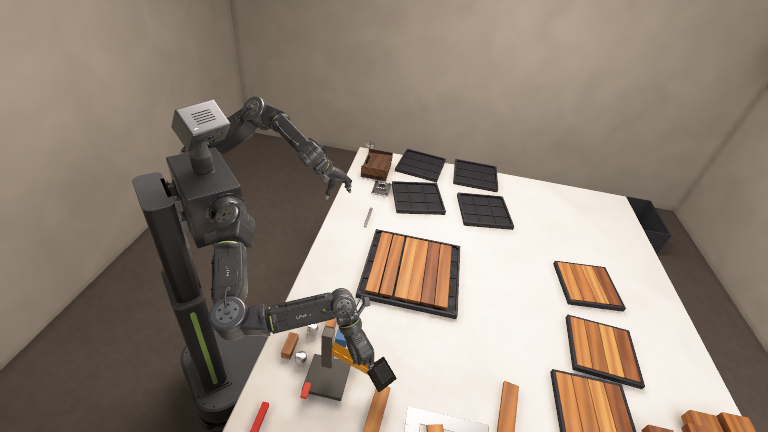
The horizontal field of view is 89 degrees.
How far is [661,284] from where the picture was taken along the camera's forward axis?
6.377ft

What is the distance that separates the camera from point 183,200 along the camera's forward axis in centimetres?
119.0

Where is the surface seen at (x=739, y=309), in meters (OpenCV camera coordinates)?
(2.651, 0.697, 2.899)

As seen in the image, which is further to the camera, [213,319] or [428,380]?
[428,380]

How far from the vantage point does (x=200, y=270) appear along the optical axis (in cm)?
265.7

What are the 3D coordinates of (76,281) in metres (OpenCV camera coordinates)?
(-1.880, 0.400, 2.376)

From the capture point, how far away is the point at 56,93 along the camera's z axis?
2019mm

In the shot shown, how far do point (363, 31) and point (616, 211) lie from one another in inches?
96.10

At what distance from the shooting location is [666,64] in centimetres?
309.4

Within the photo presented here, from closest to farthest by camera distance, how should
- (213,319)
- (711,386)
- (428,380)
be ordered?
1. (213,319)
2. (428,380)
3. (711,386)

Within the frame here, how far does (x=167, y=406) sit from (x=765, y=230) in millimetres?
4041

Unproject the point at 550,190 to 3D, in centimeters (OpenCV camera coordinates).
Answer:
(107.5, -16.5, 251.1)

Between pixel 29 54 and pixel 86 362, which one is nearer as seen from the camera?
pixel 29 54

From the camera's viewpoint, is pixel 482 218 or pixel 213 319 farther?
pixel 482 218

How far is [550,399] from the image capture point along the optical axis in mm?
1416

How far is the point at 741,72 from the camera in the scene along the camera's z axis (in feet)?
9.957

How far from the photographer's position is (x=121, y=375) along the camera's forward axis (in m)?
2.059

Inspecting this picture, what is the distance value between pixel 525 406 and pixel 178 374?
1.769 m

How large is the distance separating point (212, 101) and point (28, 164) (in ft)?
4.988

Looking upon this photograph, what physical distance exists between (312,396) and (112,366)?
4.735ft

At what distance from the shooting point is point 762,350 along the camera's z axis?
2635 millimetres

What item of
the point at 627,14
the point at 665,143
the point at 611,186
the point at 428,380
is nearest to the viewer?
the point at 428,380

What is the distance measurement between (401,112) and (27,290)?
300.3cm
